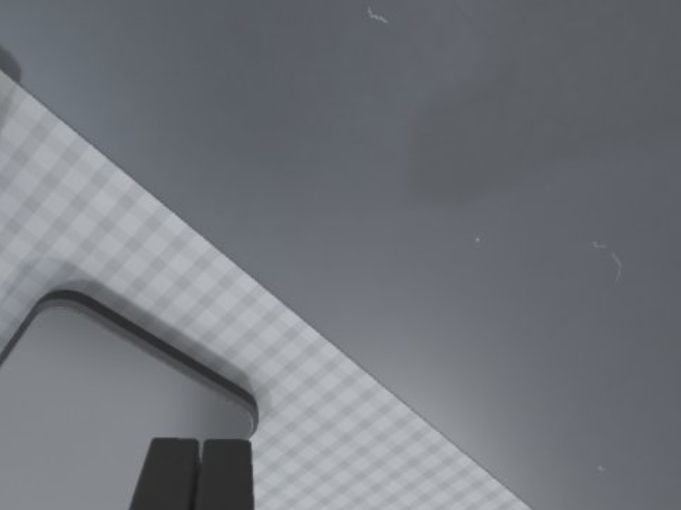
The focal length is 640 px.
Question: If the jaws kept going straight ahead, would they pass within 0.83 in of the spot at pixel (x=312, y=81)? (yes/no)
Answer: No

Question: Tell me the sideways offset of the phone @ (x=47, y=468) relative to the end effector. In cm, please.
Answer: 5.9 cm to the left

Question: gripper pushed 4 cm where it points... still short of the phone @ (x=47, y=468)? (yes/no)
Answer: Yes

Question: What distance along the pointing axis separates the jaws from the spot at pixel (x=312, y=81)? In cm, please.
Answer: 8.0 cm

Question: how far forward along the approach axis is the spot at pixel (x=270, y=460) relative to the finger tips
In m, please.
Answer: 0.078 m

